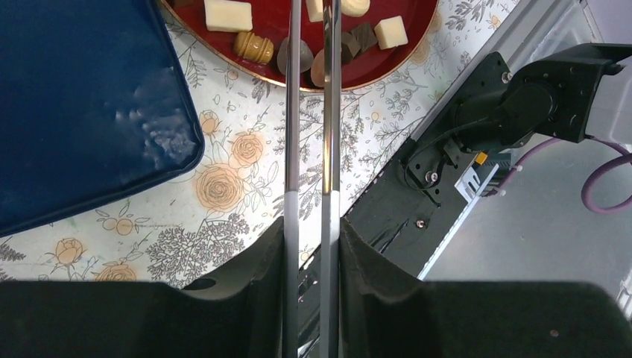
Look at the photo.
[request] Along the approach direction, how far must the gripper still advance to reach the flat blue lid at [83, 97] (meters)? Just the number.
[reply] 0.114
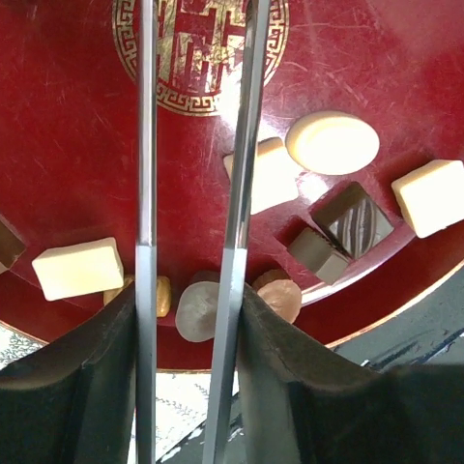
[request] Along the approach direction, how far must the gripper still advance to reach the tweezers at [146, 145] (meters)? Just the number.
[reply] 0.012
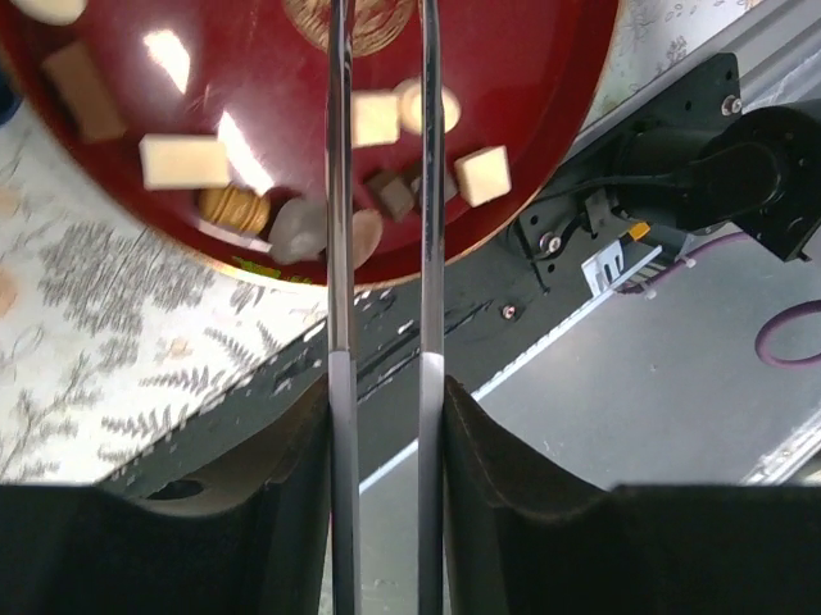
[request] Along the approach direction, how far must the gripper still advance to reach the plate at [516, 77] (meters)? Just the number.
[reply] 0.225
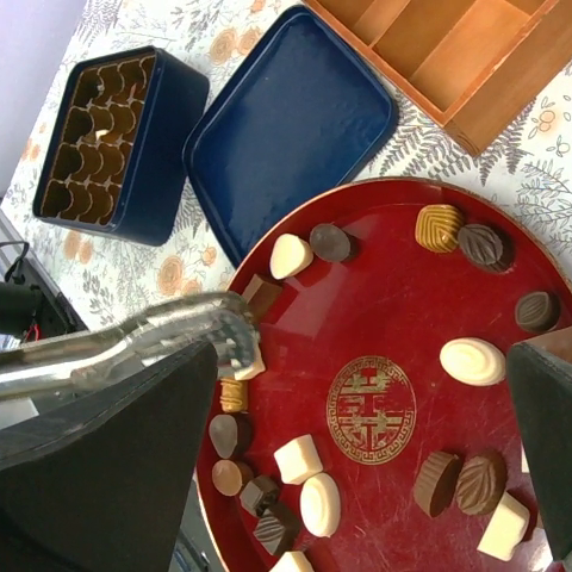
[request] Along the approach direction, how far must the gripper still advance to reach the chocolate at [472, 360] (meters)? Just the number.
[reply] 0.076
